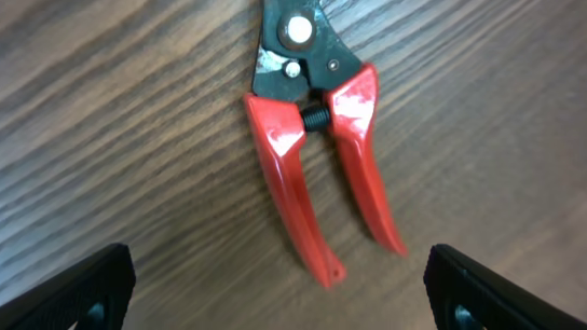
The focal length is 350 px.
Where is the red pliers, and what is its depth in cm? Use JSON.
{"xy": [309, 65], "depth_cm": 12.8}
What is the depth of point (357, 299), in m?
0.192
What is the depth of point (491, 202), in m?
0.191
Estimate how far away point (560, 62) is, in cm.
17.0
